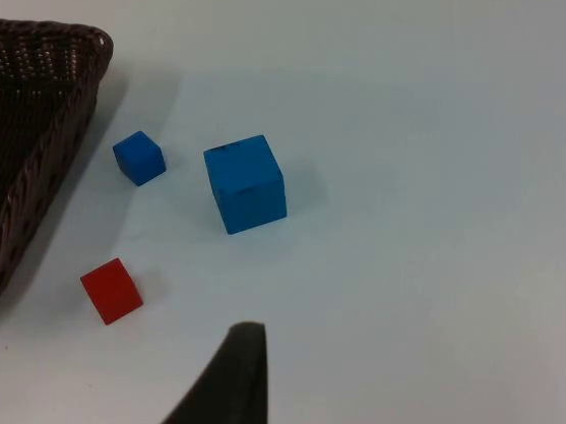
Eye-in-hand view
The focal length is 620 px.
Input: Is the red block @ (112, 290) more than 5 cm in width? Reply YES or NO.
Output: NO
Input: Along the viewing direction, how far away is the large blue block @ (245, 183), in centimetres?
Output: roughly 45.4 cm
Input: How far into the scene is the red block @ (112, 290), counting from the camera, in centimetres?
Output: roughly 43.1 cm
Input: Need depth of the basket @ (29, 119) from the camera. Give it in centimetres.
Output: roughly 57.0 cm
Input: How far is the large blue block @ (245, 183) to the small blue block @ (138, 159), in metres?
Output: roughly 0.109 m
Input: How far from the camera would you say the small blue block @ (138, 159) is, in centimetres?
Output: roughly 50.9 cm
